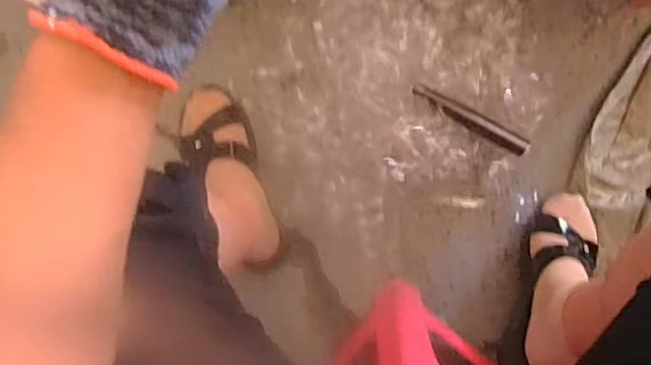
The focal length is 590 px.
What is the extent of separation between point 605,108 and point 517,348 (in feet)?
1.03

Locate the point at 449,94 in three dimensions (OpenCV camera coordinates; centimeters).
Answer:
(14.3, -10.1, 66.9)

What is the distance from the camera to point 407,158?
69.3 centimetres

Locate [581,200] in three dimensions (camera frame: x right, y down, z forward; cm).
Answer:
(31.6, 2.3, 71.2)

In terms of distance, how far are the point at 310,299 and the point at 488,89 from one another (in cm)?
34.3

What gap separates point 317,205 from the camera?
73.8 centimetres

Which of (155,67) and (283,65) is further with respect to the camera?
(283,65)

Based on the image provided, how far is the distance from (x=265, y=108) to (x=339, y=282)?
0.24 m

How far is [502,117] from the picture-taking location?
683 millimetres

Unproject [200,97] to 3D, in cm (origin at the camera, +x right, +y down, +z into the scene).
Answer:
(-15.2, -10.4, 72.3)

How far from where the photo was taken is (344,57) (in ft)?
2.30

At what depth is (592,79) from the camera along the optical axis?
2.341ft

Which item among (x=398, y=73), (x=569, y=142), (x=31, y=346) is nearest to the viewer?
(x=31, y=346)

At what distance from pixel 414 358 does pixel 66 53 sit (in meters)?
0.43

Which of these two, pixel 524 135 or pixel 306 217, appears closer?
pixel 524 135

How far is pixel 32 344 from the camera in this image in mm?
238

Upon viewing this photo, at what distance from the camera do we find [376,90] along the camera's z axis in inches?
26.24

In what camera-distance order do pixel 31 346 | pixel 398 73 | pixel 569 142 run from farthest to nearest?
pixel 569 142, pixel 398 73, pixel 31 346

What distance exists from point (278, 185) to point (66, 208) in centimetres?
50.9

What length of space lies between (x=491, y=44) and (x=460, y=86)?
0.07 meters

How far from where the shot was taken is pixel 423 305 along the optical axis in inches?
28.71

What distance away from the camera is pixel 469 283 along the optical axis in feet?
2.45
